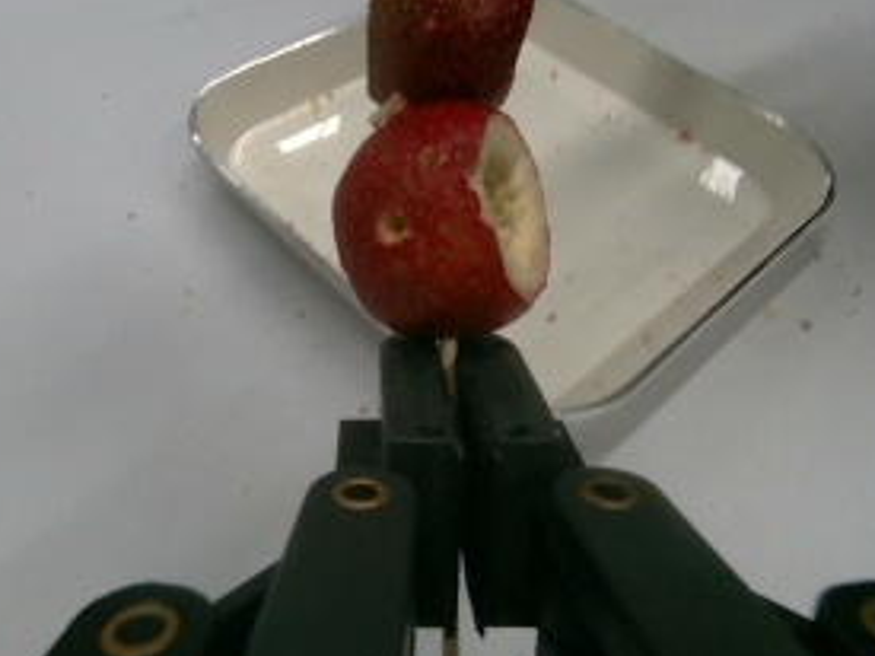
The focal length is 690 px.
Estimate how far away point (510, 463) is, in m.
0.073
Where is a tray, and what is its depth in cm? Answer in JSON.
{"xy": [685, 179], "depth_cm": 22.0}
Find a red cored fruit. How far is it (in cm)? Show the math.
Location: (437, 202)
Edges: (442, 103), (442, 335)
Apparent size = 335 - 103 = 232 px
True size: about 2.8 cm
Distance from the camera = focal length * true size / apparent size = 690 * 2.8 / 232 = 8.3 cm
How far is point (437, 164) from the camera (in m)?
0.076
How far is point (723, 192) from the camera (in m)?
0.217
